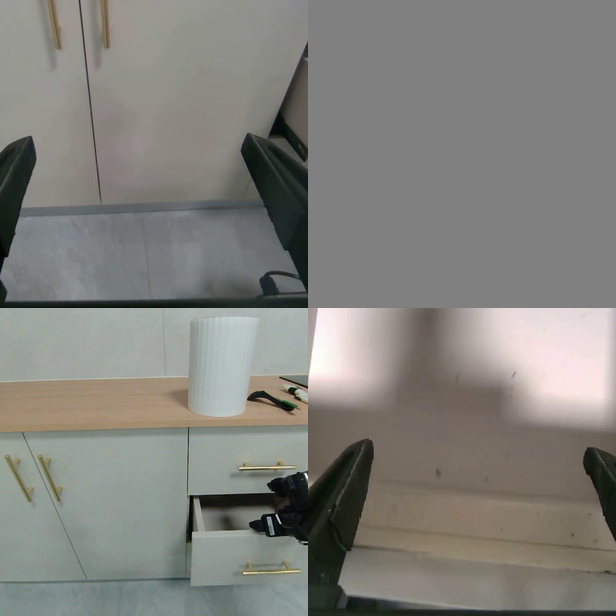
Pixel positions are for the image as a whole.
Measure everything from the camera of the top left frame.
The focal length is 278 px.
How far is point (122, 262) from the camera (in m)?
0.737
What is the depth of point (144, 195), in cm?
73.3
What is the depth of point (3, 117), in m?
0.556
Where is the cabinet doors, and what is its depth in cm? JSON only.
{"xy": [103, 85], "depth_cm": 52.0}
